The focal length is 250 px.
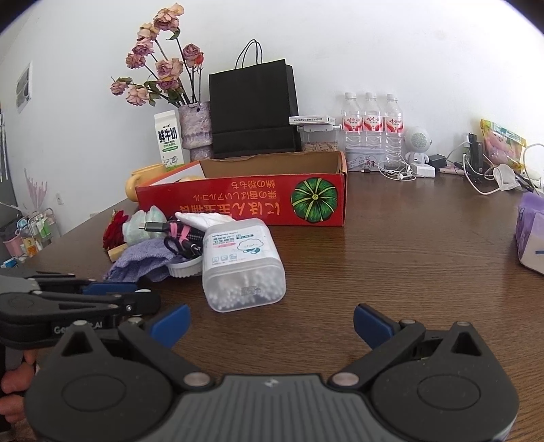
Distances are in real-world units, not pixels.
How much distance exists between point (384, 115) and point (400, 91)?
0.11 m

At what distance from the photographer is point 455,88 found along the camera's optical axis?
1.709 feet

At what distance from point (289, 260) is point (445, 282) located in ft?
0.53

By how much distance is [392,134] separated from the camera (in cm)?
62.4

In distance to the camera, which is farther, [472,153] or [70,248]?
[472,153]

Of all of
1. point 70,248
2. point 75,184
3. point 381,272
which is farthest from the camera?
point 75,184

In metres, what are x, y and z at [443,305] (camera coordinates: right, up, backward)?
(0.144, -0.051, -0.173)

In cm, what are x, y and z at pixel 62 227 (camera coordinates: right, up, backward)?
(-152.8, 13.3, -136.8)

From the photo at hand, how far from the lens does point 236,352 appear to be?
16.3cm

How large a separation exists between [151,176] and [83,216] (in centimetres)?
109.9

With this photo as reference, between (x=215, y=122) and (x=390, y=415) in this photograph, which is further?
(x=215, y=122)

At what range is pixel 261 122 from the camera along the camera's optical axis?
65.8cm

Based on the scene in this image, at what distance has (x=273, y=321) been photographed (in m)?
0.19

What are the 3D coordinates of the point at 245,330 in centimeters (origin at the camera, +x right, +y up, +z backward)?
(-2.0, -6.4, -18.0)

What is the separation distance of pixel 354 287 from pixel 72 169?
1611mm

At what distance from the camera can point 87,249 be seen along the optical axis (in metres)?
0.35

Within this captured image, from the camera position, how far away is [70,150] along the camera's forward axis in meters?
1.04

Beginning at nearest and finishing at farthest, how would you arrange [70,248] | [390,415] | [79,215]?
[390,415], [70,248], [79,215]

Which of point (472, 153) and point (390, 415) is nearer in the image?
point (390, 415)

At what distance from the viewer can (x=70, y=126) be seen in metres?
0.97

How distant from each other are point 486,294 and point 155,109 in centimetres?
110.4

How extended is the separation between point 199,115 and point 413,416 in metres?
0.82

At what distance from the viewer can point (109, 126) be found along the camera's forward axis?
36.00 inches
